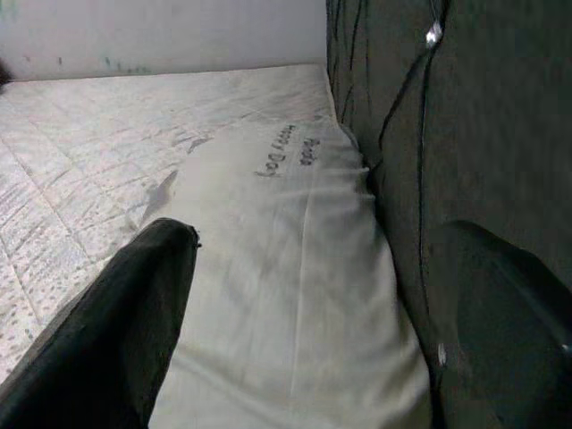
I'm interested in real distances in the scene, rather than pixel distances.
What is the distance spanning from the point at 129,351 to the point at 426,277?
0.243m

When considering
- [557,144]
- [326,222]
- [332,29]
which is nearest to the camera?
[557,144]

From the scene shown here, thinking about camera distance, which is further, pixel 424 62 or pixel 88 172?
pixel 88 172

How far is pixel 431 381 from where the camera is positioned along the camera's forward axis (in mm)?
266

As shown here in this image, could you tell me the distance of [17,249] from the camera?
24.33 inches

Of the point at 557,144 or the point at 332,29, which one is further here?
the point at 332,29

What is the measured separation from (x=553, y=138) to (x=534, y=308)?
94 mm

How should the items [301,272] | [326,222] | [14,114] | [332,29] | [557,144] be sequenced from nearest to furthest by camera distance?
1. [557,144]
2. [301,272]
3. [326,222]
4. [332,29]
5. [14,114]

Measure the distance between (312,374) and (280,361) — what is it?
24 millimetres

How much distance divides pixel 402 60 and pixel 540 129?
203 millimetres

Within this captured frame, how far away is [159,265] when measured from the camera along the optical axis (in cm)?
7.7

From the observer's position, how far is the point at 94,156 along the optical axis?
86.8 centimetres

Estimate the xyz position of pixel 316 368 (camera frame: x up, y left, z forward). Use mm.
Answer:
(-108, -21, 252)

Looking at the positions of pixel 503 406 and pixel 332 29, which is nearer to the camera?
pixel 503 406

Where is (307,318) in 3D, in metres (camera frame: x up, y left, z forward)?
(-0.082, -0.016, 0.282)

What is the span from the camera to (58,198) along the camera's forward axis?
2.417 feet

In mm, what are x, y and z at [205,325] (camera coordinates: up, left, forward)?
(-88, 64, 285)

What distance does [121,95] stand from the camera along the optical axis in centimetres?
119.9

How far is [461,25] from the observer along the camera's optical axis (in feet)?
0.659

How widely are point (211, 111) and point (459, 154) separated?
924 millimetres

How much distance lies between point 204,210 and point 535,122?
315mm

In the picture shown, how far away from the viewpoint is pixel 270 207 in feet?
1.247

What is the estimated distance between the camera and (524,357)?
0.066m
